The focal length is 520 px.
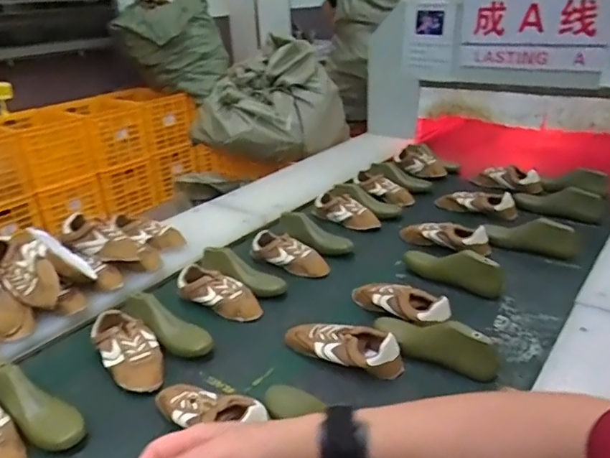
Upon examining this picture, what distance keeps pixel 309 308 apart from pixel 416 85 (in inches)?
54.85

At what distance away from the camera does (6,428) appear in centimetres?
84.7

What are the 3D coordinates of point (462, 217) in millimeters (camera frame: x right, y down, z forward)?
(518, -39, 1696)

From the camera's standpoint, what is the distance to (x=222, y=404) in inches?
32.41

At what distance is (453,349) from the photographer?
95.4 cm

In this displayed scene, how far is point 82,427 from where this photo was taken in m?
0.843

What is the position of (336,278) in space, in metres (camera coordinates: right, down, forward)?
(0.079, 0.127, 1.309)

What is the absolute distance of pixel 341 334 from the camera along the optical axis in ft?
3.273

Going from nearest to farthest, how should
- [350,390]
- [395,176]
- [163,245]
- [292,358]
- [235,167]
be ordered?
[350,390] < [292,358] < [163,245] < [395,176] < [235,167]

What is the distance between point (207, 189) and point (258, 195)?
0.385m

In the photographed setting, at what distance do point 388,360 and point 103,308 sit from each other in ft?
2.044

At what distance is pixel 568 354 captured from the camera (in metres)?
1.003

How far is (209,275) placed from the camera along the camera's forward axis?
121.1 cm

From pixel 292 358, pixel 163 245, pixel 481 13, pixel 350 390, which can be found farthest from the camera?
pixel 481 13

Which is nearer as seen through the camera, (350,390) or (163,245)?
(350,390)

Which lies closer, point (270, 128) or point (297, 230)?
point (297, 230)

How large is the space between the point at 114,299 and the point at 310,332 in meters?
0.452

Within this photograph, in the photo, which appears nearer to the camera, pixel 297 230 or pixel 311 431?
pixel 311 431

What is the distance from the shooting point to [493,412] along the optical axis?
1.183 feet

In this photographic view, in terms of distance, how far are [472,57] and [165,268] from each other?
1566 mm

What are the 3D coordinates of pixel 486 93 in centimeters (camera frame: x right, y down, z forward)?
(74.8, -55.8, 213.0)

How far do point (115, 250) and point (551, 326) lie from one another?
100.6 centimetres

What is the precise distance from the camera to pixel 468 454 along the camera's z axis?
1.135ft
